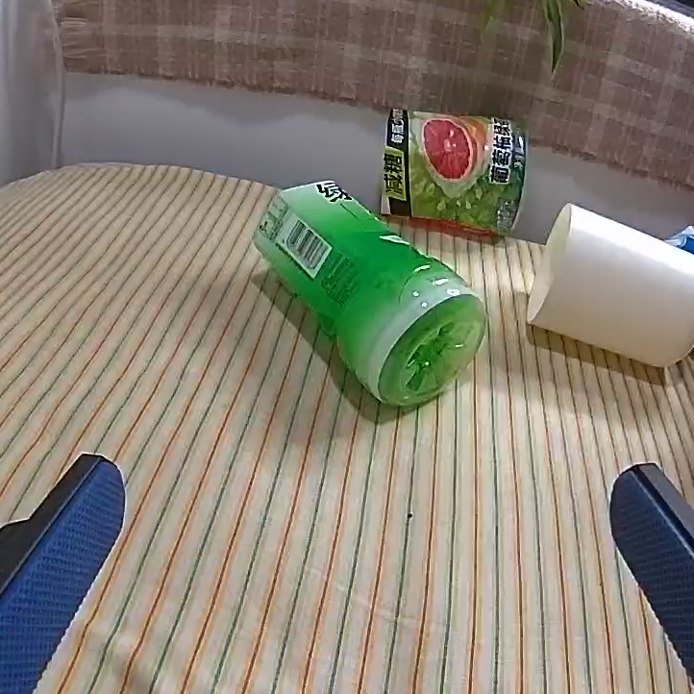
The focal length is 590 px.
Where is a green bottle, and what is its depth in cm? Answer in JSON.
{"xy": [370, 291], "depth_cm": 25.3}
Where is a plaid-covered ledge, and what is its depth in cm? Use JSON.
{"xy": [360, 8], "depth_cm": 38.0}
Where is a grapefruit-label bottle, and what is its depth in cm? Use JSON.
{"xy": [457, 176], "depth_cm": 37.7}
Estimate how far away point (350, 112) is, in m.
0.43
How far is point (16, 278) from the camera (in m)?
0.29
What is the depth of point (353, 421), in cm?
26.0
